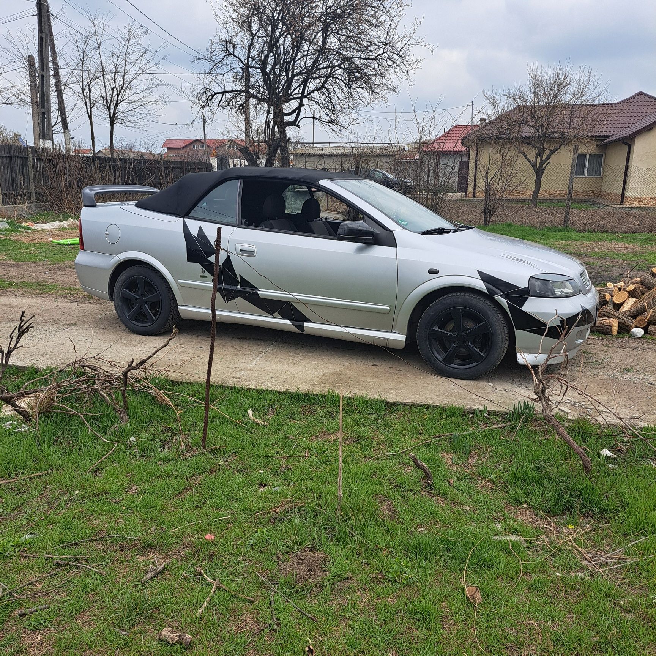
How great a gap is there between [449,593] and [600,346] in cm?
405

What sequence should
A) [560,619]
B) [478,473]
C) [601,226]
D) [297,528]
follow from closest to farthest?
[560,619], [297,528], [478,473], [601,226]

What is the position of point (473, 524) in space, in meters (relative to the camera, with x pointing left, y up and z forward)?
(-0.69, -0.93, 2.84)

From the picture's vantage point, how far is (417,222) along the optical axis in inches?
206

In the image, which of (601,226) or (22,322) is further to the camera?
(601,226)

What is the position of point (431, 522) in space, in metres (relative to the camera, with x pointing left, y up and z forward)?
(-0.50, -0.93, 2.87)

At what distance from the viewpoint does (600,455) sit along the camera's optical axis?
345 centimetres

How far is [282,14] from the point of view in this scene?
18391mm

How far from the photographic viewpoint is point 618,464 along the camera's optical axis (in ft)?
11.1

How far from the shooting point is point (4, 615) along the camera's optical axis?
7.59 ft

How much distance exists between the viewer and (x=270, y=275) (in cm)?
511

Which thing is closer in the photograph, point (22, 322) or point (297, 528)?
point (297, 528)

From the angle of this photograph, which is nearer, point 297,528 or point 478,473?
point 297,528

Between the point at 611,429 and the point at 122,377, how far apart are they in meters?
3.17

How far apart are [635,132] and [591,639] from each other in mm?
27636

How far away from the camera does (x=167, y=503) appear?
119 inches

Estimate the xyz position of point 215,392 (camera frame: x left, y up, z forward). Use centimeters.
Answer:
(81, -47, 432)

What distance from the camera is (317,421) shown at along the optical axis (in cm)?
394

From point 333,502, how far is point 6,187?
17.5 m

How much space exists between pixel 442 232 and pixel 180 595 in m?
3.75

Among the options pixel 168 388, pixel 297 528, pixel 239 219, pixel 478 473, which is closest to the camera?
pixel 297 528

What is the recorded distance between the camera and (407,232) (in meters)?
4.81

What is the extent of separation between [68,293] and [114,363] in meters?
3.57
